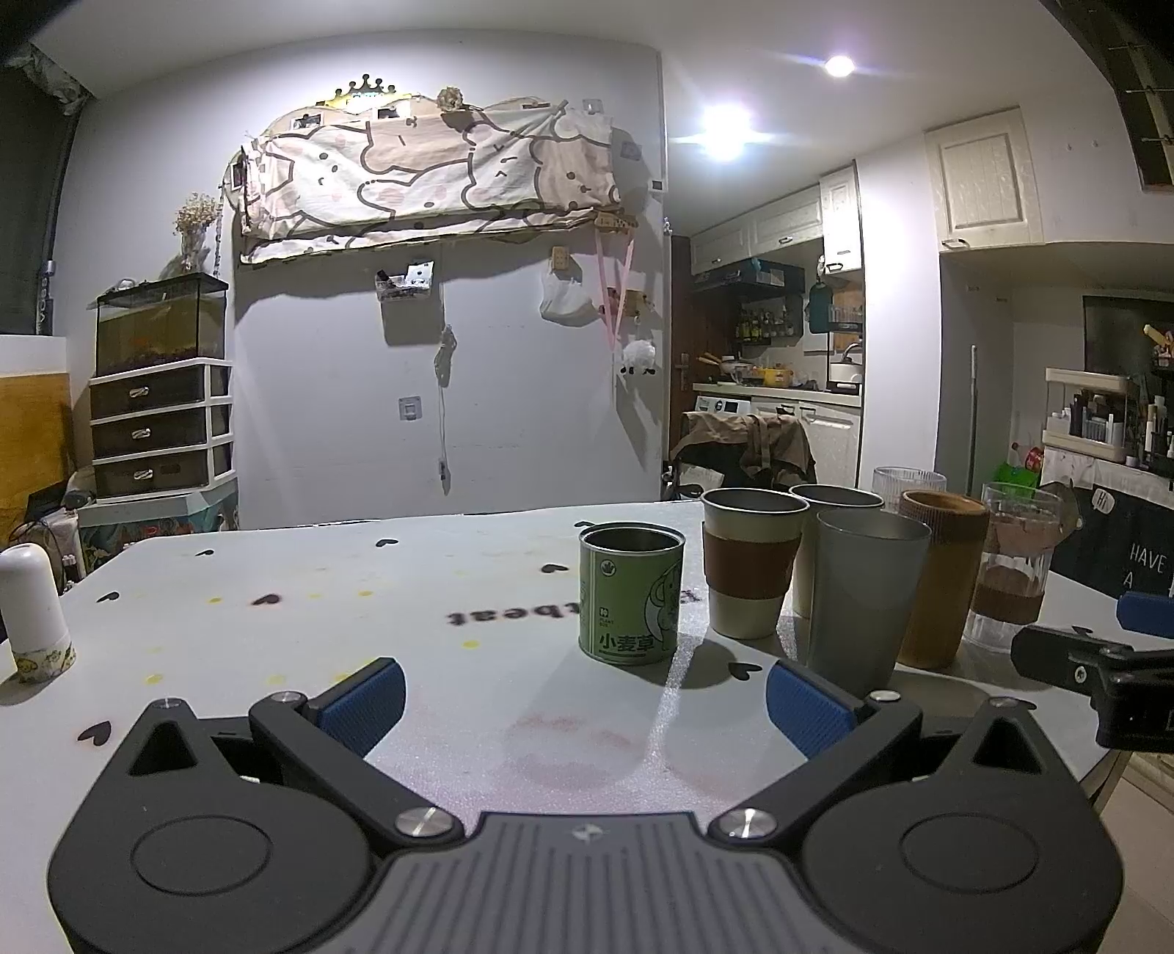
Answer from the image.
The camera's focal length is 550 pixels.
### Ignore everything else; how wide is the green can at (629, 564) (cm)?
6.6 centimetres

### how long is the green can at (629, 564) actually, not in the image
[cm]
10.3 centimetres

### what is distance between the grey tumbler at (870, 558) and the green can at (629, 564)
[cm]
14.6 centimetres

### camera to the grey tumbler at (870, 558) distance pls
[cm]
27.0 centimetres

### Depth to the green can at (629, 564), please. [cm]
33.8 centimetres

